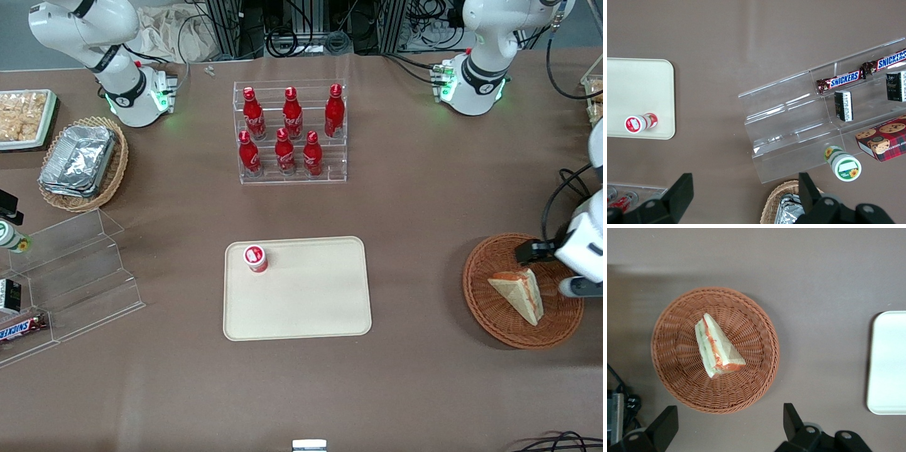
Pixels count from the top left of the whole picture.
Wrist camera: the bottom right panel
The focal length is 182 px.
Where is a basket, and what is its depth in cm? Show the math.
Location: (672, 367)
Edge pixels: (670, 304), (762, 396)
Size in pixels = sqrt((762 - 670)^2 + (396 - 304)^2) = 130 px
Physical size: about 29.0 cm
Depth = focal length * physical size / size in pixels = 182 * 29.0 / 130 = 40.6 cm
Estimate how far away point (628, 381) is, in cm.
48.4
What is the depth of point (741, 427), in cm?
49.4
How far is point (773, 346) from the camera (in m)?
0.395
